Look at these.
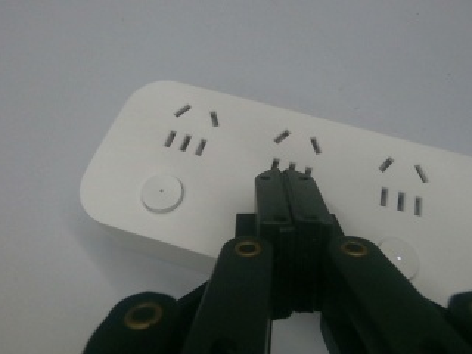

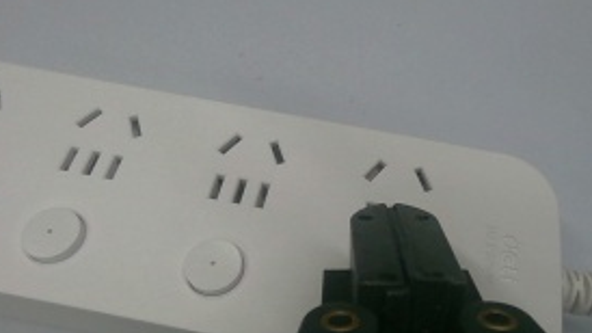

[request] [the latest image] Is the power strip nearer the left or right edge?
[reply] left
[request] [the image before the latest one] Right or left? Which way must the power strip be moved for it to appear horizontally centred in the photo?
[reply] left
